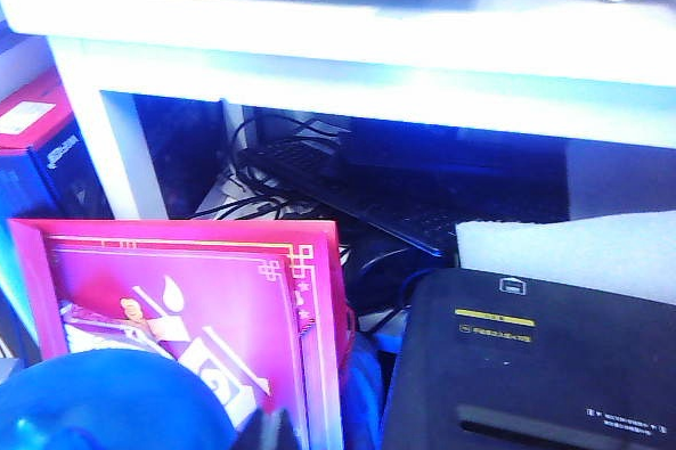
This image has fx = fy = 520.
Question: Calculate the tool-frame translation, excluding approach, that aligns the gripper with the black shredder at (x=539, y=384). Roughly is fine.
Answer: Right: 18 centimeters and down: 25 centimeters.

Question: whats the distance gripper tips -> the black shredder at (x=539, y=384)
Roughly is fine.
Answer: About 37 centimeters.

